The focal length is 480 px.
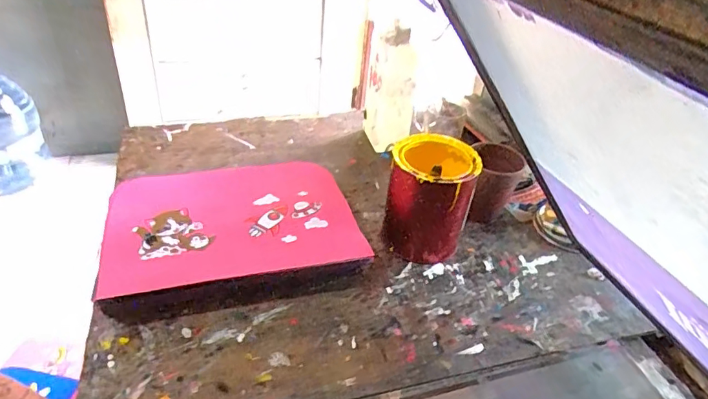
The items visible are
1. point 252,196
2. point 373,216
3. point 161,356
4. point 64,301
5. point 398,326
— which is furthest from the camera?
point 64,301

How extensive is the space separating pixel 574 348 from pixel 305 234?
343 millimetres

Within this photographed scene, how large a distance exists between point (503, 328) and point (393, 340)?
0.135 metres

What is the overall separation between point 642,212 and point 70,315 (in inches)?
68.01

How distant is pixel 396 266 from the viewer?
2.093 feet

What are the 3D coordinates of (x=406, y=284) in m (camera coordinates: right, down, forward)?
(0.067, 0.108, 0.614)

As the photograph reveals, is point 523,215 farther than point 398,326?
Yes

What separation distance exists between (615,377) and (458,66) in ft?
1.956

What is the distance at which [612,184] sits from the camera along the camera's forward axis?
29.5cm

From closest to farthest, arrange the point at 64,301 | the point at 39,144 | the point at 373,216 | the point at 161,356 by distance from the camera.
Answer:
1. the point at 161,356
2. the point at 373,216
3. the point at 39,144
4. the point at 64,301

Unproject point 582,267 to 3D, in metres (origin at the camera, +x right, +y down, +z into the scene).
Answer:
(0.307, 0.091, 0.652)

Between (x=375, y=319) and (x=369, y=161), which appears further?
(x=369, y=161)

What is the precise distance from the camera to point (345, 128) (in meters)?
0.920

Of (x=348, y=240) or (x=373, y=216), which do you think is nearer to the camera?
(x=348, y=240)

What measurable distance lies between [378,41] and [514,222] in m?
0.350

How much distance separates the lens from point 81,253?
1.532m

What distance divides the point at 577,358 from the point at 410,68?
1.537 feet

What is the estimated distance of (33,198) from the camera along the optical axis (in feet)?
4.637

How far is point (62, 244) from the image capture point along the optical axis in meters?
1.513

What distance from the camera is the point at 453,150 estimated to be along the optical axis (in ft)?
2.092

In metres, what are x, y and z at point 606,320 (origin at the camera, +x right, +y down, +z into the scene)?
(0.306, 0.147, 0.588)

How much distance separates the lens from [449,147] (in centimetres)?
63.6

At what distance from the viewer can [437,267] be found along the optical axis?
2.103 feet
